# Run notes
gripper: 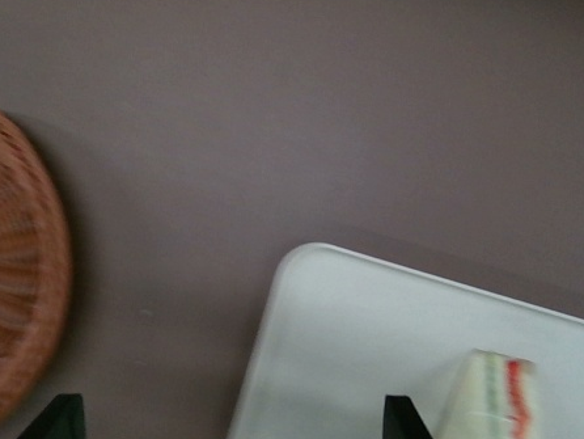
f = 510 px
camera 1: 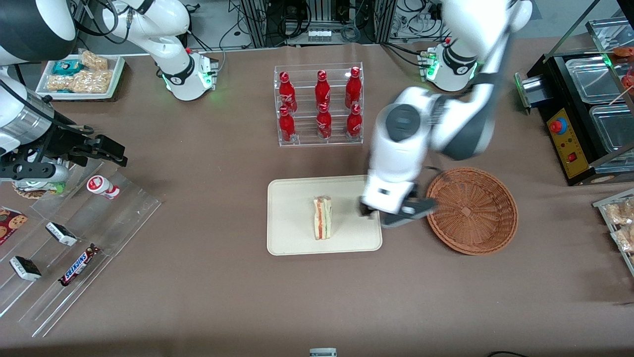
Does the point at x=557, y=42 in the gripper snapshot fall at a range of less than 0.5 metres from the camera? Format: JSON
{"value": true}
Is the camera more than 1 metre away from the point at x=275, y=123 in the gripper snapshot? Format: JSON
{"value": false}
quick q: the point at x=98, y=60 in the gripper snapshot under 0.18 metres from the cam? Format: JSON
{"value": false}
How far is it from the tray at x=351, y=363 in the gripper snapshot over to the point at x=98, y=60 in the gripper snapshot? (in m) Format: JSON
{"value_m": 0.324}
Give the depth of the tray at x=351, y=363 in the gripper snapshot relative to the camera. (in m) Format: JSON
{"value_m": 0.410}
